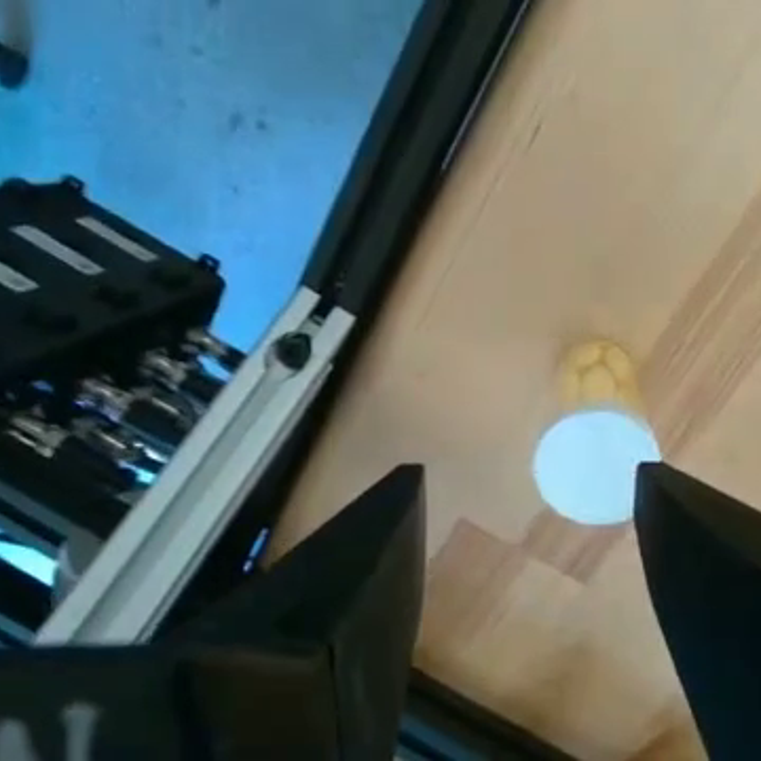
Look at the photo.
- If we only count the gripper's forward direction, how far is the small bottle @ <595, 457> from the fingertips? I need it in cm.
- About 2.9 cm along the axis.
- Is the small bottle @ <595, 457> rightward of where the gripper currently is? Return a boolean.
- True
